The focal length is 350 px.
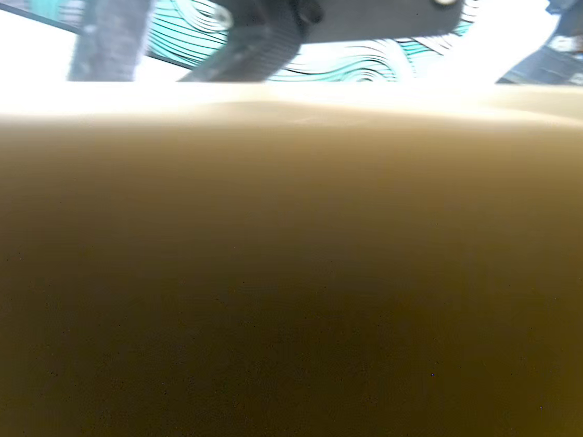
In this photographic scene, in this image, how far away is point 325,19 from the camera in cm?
10.4

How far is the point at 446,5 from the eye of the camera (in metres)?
0.090

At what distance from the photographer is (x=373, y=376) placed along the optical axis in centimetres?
4.4

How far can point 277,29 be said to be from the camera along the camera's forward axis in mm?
99

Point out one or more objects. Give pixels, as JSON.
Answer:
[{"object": "lid", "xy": [314, 255]}]
